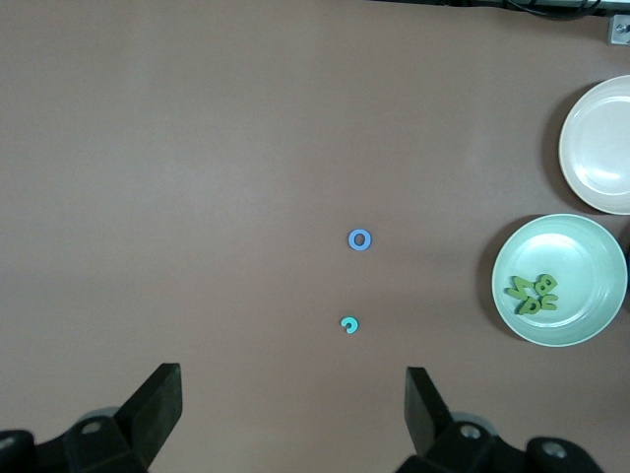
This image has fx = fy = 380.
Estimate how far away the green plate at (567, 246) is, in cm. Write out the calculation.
True size ≈ 19.7 cm
Opposite edges: (511, 328), (607, 232)
Size in pixels = √((607 − 511)² + (328 − 232)²) = 136 px
Distance = focal length × true size / size in pixels = 380 × 19.7 / 136 = 55.0 cm
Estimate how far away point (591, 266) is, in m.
0.57
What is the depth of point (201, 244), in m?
0.58
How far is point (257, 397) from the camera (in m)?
0.60
